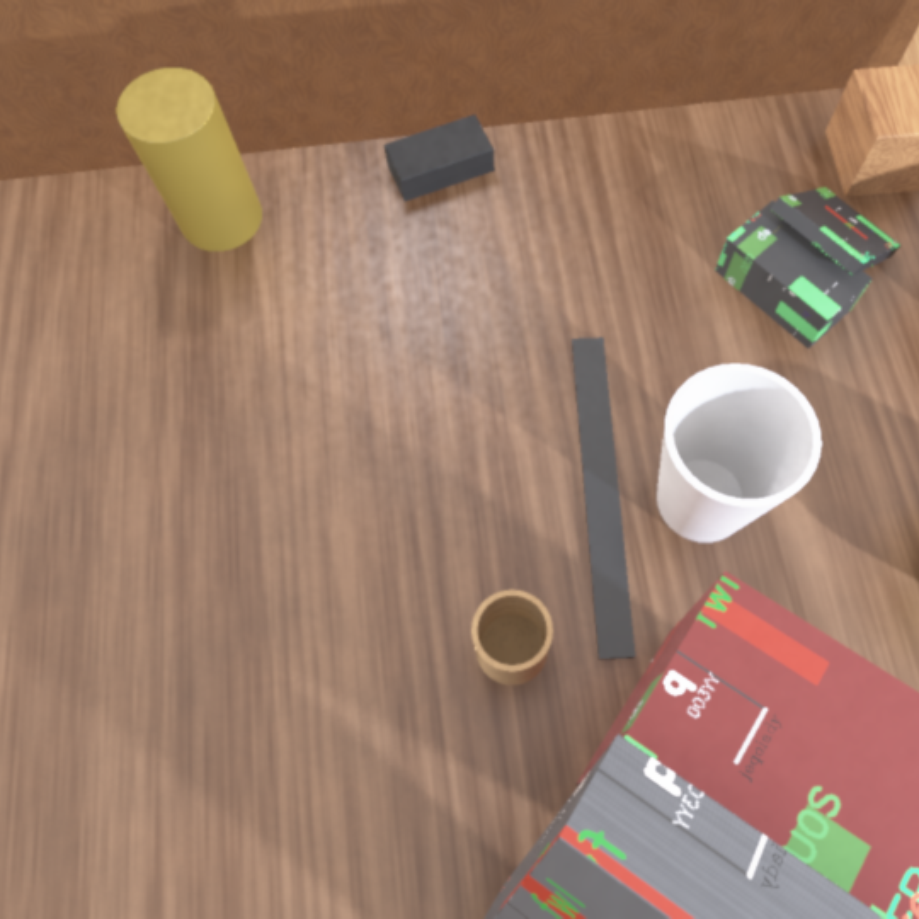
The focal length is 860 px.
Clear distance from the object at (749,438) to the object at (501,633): 0.078 m
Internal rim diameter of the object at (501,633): 0.030 m
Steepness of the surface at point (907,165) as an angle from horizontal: 90 degrees
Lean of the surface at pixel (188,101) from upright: 90 degrees
